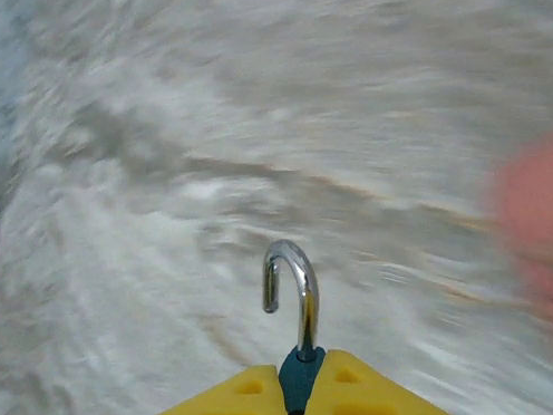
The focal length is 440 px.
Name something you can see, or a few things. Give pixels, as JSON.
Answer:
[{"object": "teal padlock", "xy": [308, 326]}]

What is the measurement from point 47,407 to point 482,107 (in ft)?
1.43

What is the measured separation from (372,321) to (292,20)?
0.681 feet

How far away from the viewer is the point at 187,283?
1.067 feet

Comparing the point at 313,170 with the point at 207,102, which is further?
the point at 207,102

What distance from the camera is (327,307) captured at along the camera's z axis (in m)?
0.26

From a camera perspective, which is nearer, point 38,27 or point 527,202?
point 527,202

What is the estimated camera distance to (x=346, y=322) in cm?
25.3

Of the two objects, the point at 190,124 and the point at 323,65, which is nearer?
the point at 323,65

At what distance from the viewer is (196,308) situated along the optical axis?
0.32 meters

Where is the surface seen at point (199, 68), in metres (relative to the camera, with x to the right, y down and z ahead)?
(-0.061, -0.109, 0.347)

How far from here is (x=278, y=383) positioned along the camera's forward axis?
8.0cm

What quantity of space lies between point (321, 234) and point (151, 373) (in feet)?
0.59

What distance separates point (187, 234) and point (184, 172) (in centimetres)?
4.9

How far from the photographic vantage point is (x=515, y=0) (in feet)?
0.74

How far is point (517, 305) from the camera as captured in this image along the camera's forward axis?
206 mm

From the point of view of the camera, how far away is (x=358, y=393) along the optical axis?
2.92 inches

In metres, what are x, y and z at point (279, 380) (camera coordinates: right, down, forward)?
(0.001, 0.033, 0.081)
